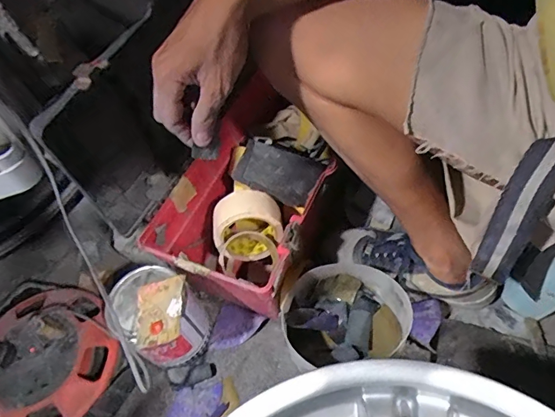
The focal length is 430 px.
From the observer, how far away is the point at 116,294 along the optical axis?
558 millimetres

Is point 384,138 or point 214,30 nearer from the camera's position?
point 214,30

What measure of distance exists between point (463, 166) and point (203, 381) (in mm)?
445

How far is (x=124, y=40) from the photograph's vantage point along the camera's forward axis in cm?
47.3

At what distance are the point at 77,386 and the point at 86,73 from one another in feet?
1.25

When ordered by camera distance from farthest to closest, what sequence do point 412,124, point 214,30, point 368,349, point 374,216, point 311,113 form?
1. point 374,216
2. point 368,349
3. point 311,113
4. point 412,124
5. point 214,30

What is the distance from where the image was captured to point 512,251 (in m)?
0.41

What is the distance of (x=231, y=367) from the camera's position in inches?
24.08

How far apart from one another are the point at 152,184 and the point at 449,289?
16.90 inches

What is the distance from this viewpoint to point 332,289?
619mm

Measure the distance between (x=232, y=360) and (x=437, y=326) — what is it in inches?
11.55

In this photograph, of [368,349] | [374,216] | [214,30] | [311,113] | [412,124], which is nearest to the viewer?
[214,30]

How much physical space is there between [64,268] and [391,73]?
63.5 cm

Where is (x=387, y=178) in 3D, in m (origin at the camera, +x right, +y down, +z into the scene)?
(0.130, -0.035, 0.498)

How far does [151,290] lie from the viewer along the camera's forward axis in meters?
0.55

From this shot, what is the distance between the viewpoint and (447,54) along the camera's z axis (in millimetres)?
401

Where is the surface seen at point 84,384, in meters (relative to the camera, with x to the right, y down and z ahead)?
(-0.245, 0.223, 0.559)

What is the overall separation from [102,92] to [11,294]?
40.3 centimetres

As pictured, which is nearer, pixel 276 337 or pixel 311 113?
pixel 311 113

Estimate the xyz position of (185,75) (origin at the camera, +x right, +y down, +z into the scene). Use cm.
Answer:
(-7.8, -11.4, 37.2)

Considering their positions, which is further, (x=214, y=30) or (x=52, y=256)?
(x=52, y=256)

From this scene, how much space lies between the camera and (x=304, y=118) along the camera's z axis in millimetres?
731

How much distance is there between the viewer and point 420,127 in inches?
16.52
